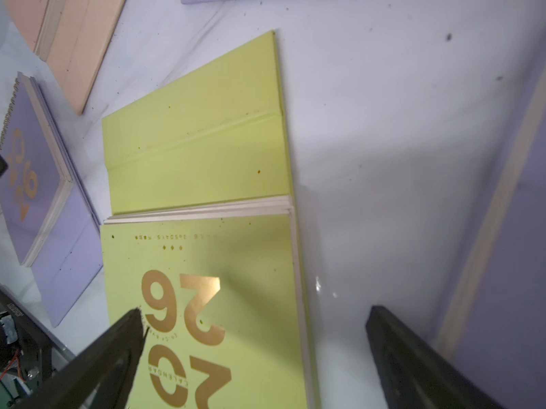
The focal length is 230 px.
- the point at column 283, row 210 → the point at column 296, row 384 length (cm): 7
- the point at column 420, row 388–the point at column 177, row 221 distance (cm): 12
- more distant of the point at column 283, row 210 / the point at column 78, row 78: point at column 78, row 78
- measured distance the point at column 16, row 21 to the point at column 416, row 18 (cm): 35
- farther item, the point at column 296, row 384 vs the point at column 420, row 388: point at column 296, row 384
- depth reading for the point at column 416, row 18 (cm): 9
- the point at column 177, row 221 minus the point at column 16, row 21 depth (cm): -8
